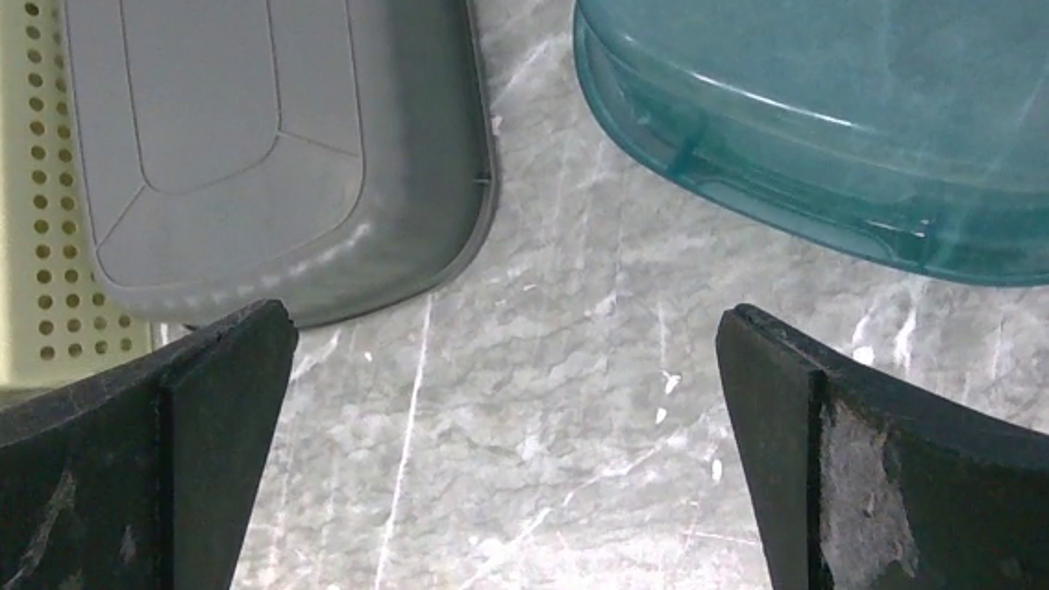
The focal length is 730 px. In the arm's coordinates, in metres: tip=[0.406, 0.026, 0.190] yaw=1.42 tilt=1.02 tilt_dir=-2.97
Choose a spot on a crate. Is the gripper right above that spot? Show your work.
Crate: at (19, 313)
Where the gripper would land: (721, 289)
Error right in the picture ≈ -0.372 m
Error up in the picture ≈ -0.018 m
Picture right, in the arm's axes = (cos(yaw), sin(yaw)) = (cos(1.42), sin(1.42)) = (0.150, 0.989)
Picture up, in the arm's axes = (-sin(yaw), cos(yaw)) = (-0.989, 0.150)
Move = error right × picture right + error up × picture up = -0.372 × (0.150, 0.989) + (-0.018) × (-0.989, 0.150) = (-0.038, -0.371) m
New position = tip + move = (0.406, 0.026) + (-0.038, -0.371) = (0.368, -0.345) m
Distance to move = √((-0.038)² + (-0.371)²) = 0.373 m
Lined up (within 0.02 m)? 0.373 ≥ 0.02, so no
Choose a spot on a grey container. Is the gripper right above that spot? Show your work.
Grey container: at (282, 119)
Where the gripper would land: (721, 289)
Error right in the picture ≈ -0.189 m
Error up in the picture ≈ 0.079 m
Picture right, in the arm's axes = (cos(yaw), sin(yaw)) = (cos(1.42), sin(1.42)) = (0.150, 0.989)
Picture up, in the arm's axes = (-sin(yaw), cos(yaw)) = (-0.989, 0.150)
Move = error right × picture right + error up × picture up = -0.189 × (0.150, 0.989) + 0.079 × (-0.989, 0.150) = (-0.106, -0.175) m
New position = tip + move = (0.406, 0.026) + (-0.106, -0.175) = (0.300, -0.149) m
Distance to move = √((-0.106)² + (-0.175)²) = 0.205 m
Lined up (within 0.02 m)? 0.205 ≥ 0.02, so no
